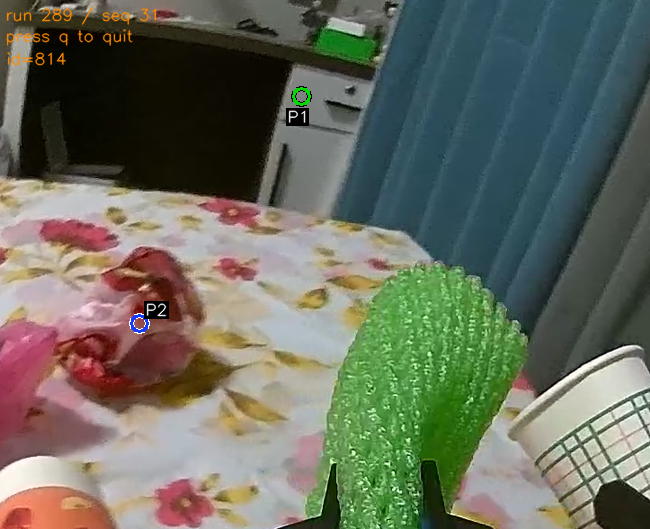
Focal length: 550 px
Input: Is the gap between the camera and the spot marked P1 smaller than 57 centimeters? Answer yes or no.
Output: no
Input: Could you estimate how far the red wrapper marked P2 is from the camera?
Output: 29.6 centimeters
